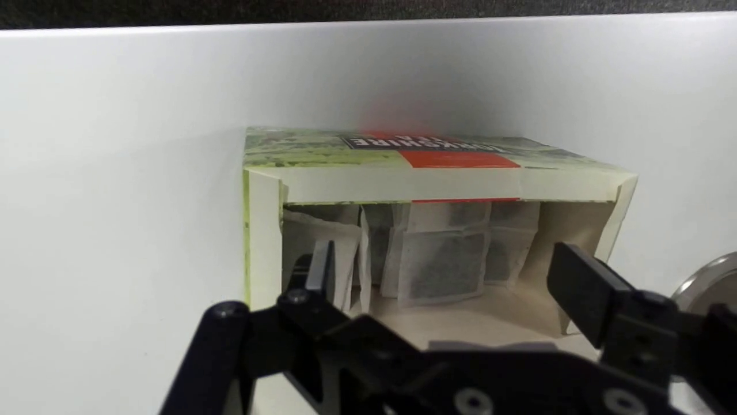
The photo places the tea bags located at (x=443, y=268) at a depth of 33 centimeters.
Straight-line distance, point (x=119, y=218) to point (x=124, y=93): 9 centimeters.
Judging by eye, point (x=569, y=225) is 30 centimeters from the camera.
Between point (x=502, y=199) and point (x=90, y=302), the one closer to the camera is point (x=502, y=199).
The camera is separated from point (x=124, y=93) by 29 centimeters.
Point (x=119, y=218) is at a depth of 32 centimeters.
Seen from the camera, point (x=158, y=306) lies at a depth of 35 centimeters.
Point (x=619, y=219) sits 26 centimeters from the camera.
